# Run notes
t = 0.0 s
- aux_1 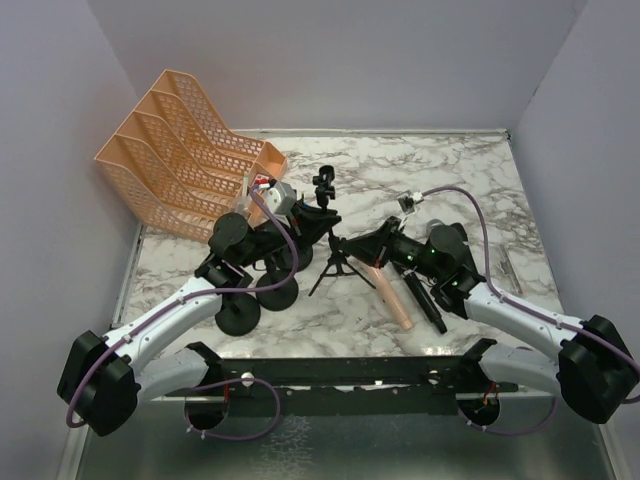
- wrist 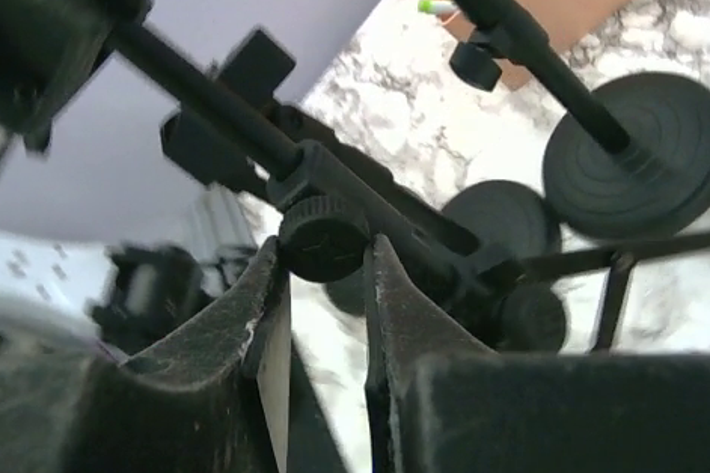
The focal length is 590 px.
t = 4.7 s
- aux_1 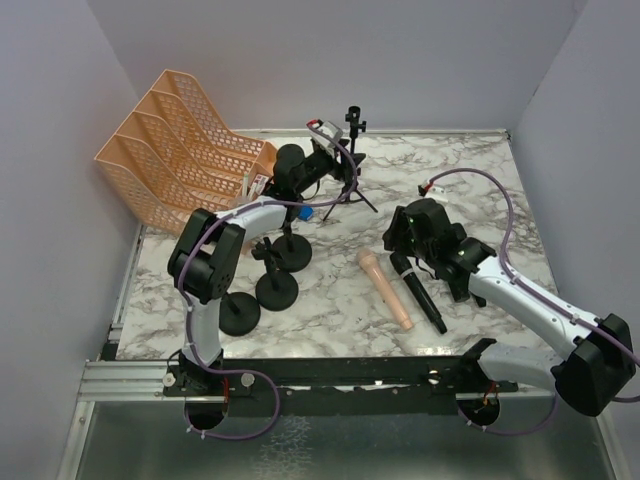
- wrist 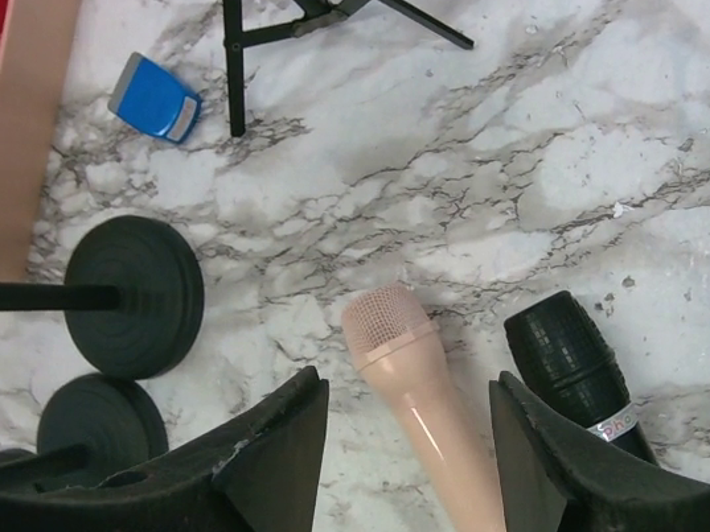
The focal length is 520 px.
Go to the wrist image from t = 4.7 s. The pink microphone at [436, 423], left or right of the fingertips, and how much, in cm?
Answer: Right by 1.1 cm.
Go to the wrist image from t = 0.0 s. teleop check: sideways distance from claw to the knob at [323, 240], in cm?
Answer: Left by 0.3 cm.
